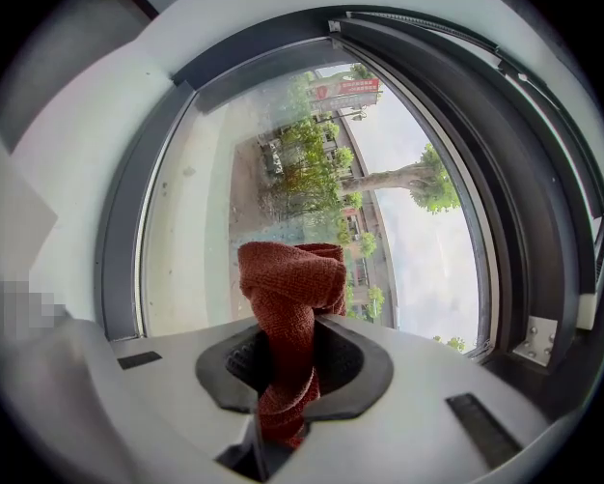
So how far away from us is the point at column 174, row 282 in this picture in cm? That's 37.2 cm.
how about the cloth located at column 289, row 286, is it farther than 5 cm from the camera Yes
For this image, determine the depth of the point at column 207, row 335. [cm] 6.1 cm.
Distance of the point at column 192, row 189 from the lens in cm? 49.4 cm, roughly.
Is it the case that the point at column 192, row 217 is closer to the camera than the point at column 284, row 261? No
